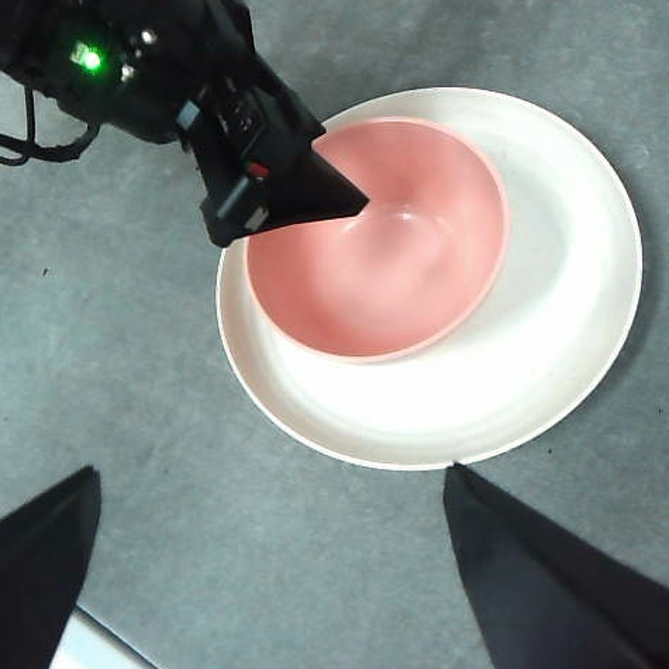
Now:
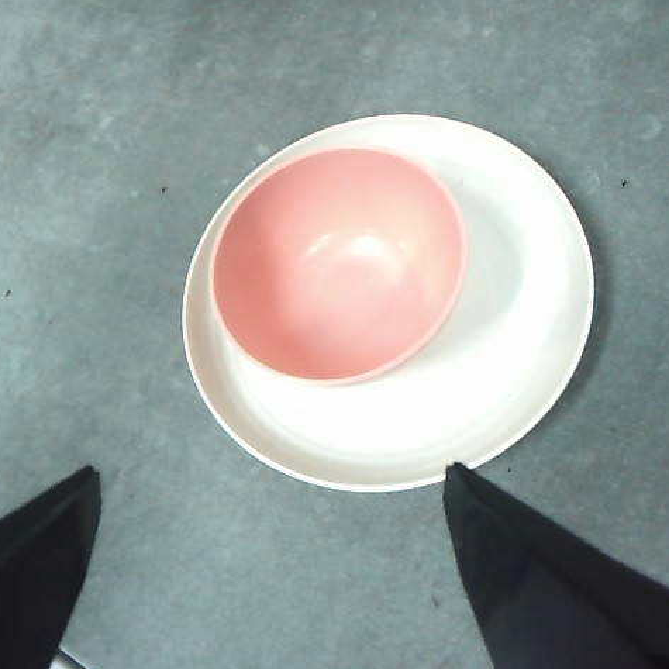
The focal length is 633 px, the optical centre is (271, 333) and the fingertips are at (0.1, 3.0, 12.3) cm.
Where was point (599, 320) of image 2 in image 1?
[648, 298]
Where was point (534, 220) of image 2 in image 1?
[580, 196]
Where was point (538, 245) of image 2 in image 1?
[584, 222]
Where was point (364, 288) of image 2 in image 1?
[401, 264]
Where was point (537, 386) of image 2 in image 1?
[581, 364]
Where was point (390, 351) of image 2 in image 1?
[425, 329]
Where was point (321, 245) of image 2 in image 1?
[359, 222]
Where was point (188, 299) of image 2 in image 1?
[221, 276]
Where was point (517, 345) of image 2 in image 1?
[560, 324]
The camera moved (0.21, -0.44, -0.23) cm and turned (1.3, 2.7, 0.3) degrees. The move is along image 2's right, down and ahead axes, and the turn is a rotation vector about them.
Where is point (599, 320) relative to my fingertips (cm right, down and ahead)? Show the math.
Match in image 1: (648, 298)
Lens distortion: small
With the camera's turn undone = (648, 298) rotated by (-1.3, -2.7, -0.3) degrees = (608, 311)
Disparity in x = 608 - 599 = 9 px, too small to triangulate
Estimated depth ≈ 30.3 cm
Right of the camera = (x - centre x) * depth / focal length = (599 - 271) * 30.3 / 633 = 15.7 cm
Down from the camera = (y - centre y) * depth / focal length = (320 - 333) * 30.3 / 633 = -0.6 cm
Offset = (right, down, depth) - fingertips = (15.7, -0.6, 30.3) - (0.1, 3.0, 12.3) = (15.6, -3.6, 18.0) cm
Is that point where the fingertips would close? no
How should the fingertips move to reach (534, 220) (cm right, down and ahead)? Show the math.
Match in image 1: (580, 196)
Lens distortion: small
With the camera's turn undone = (580, 196) rotated by (-1.3, -2.7, -0.3) degrees = (542, 212)
Disparity in x = 542 - 534 = 8 px, too small to triangulate
Estimated depth ≈ 31.6 cm
Right of the camera = (x - centre x) * depth / focal length = (534 - 271) * 31.6 / 633 = 13.1 cm
Down from the camera = (y - centre y) * depth / focal length = (220 - 333) * 31.6 / 633 = -5.6 cm
Offset = (right, down, depth) - fingertips = (13.1, -5.6, 31.6) - (0.1, 3.0, 12.3) = (13.0, -8.6, 19.3) cm
Is that point where the fingertips would close? no
